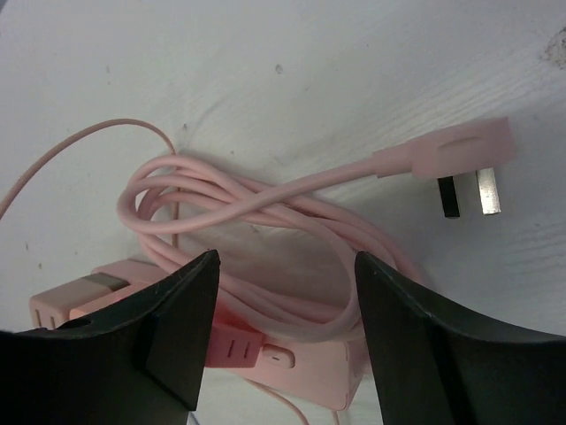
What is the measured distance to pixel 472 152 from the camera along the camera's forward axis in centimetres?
11.8

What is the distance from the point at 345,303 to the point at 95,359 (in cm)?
14.8

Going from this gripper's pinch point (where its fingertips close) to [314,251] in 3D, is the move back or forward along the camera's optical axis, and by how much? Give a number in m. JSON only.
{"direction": "forward", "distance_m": 0.044}

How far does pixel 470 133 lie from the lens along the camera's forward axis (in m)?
0.117

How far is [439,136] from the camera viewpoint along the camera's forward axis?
0.122m

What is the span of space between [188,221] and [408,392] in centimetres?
12.5

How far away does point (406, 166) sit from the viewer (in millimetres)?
137

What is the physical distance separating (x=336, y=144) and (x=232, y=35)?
8.8 cm

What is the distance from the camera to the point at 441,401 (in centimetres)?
6.7

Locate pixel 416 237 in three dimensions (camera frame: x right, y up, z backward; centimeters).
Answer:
(6.0, -0.9, -16.6)

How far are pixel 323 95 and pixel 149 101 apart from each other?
4.99 inches

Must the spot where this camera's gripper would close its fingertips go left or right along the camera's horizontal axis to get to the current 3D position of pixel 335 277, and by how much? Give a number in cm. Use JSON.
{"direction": "right", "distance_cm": 2.6}

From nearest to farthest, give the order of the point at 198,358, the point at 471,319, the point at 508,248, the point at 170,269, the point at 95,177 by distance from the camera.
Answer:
the point at 471,319, the point at 198,358, the point at 508,248, the point at 170,269, the point at 95,177

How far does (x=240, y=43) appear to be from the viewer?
7.58 inches

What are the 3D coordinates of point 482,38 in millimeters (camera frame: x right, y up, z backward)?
(78, 73, -139)

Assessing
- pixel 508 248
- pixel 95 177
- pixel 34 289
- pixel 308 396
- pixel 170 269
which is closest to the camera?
pixel 508 248

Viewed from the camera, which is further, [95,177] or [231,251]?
[95,177]

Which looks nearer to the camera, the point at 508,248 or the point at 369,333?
the point at 369,333

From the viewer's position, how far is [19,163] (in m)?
0.330

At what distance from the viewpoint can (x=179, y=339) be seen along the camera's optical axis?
0.099 meters

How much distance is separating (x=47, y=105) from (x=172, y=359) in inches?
11.62

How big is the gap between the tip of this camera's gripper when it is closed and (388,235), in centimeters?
5.5

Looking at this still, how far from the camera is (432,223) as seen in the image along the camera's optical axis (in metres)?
0.161

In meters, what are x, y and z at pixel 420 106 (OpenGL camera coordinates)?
(0.058, 0.050, -0.155)

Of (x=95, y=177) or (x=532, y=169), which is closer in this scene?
(x=532, y=169)

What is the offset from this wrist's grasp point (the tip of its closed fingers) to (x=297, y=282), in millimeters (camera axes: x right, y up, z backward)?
(6, -20, -53)

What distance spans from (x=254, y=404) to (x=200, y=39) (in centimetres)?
23.7
